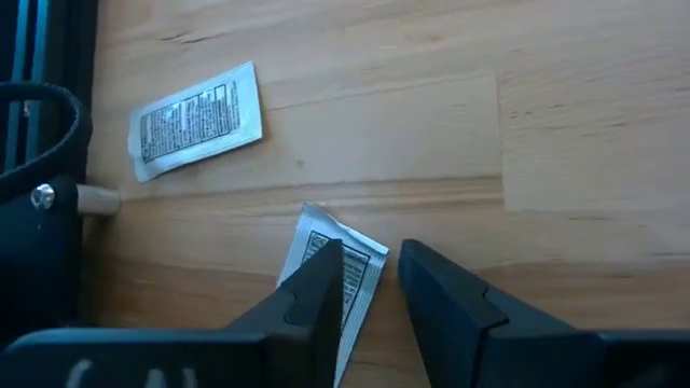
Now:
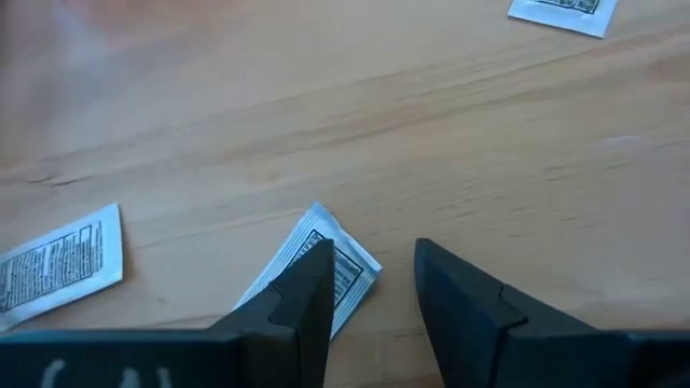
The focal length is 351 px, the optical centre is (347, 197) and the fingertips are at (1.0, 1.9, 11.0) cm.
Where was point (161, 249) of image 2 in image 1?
[300, 112]
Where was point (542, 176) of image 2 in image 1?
out of view
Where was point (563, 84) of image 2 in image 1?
out of view
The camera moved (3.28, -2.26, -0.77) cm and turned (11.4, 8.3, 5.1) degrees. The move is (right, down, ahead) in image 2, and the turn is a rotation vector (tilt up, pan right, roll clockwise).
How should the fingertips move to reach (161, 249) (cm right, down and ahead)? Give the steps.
Same point in image 1: (300, 112)
Lens distortion: small
With the camera's turn undone = (300, 112) rotated by (-11.4, -8.3, -5.1) degrees = (244, 189)
Shift in x = 244 - 161 = 83 px
Pixels from centre = 244 - 347 = -103 px
Depth = (focal length * move right - pixels from centre * move ahead) / shift = (351 * 3.28 - (-103) * (-0.77)) / 83 = (1151.28 - 79.31) / 83 = 1071.97 / 83 = 12.9 cm
Right of the camera = (x - centre x) * depth / focal length = (161 - 347) * 12.9 / 351 = -6.8 cm
Down from the camera = (y - centre y) * depth / focal length = (249 - 197) * 12.9 / 351 = 1.9 cm
From the fingertips = (right, down, depth) - fingertips = (-6.8, 1.9, 12.9) - (1.0, 1.9, 11.0) = (-7.8, 0.0, 1.9) cm
If I closed now, would that point be between the fingertips? no
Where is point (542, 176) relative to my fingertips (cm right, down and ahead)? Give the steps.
Same point in image 1: out of view, so can't triangulate
Depth by eye ~ 10.0 cm
Right of the camera = (x - centre x) * depth / focal length = (542 - 347) * 10.0 / 351 = 5.6 cm
Down from the camera = (y - centre y) * depth / focal length = (176 - 197) * 10.0 / 351 = -0.6 cm
From the fingertips = (right, down, depth) - fingertips = (5.6, -0.6, 10.0) - (1.0, 1.9, 11.0) = (4.6, -2.5, -1.0) cm
If I closed now, would that point be between the fingertips? no
